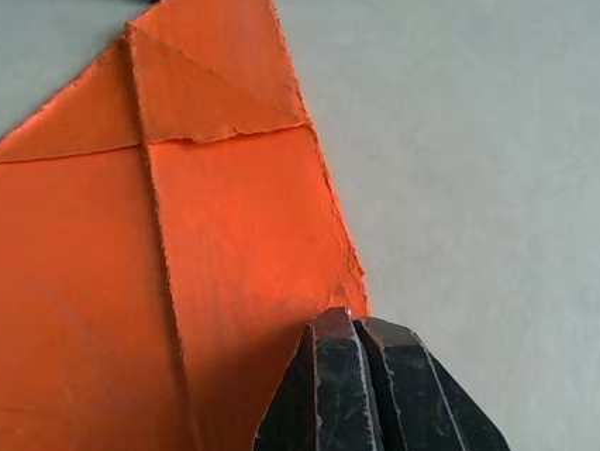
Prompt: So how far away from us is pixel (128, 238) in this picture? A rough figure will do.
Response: Somewhere near 11 centimetres.

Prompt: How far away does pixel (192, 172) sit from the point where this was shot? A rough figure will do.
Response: 12 centimetres from the camera.

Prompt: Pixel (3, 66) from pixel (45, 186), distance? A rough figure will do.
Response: That's roughly 4 centimetres.

